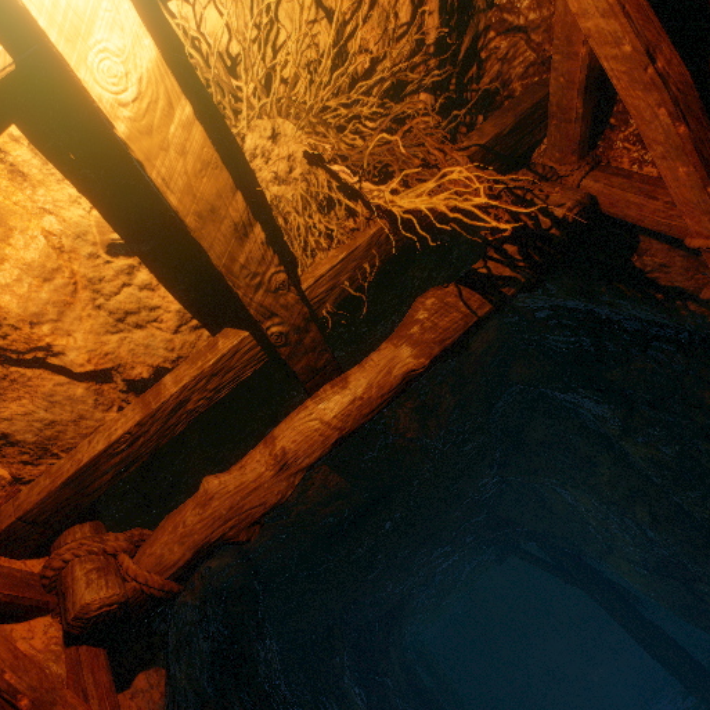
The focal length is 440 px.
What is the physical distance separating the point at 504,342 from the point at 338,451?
93.5 inches

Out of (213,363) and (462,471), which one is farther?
(462,471)

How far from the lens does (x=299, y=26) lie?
2017 millimetres

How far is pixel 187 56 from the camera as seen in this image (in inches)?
76.1

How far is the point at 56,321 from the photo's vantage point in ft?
7.01

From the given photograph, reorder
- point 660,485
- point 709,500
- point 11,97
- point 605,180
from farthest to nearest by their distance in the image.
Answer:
point 660,485 > point 709,500 > point 605,180 > point 11,97

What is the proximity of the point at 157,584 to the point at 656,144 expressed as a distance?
3.48 m

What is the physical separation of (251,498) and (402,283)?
6.43 feet

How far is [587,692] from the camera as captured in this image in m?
11.8

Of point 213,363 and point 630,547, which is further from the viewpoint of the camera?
point 630,547

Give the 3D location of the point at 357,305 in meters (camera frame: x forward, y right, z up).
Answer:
(3.36, 0.01, 0.36)

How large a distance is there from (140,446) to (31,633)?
112 cm

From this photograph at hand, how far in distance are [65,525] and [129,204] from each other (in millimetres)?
1875

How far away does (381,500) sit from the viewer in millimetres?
5713

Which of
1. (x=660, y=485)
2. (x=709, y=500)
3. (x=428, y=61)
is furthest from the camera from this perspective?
(x=660, y=485)

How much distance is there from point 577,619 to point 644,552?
25.2ft

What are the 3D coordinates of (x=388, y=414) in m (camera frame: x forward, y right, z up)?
(4.61, 0.33, -0.63)

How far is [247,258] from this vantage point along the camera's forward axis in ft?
6.87

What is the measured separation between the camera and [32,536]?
2304mm

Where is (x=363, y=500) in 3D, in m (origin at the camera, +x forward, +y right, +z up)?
(5.16, 0.09, -1.74)

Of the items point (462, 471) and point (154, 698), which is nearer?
point (154, 698)

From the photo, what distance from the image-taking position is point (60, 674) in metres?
2.09

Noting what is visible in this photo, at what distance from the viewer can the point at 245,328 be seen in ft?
8.21
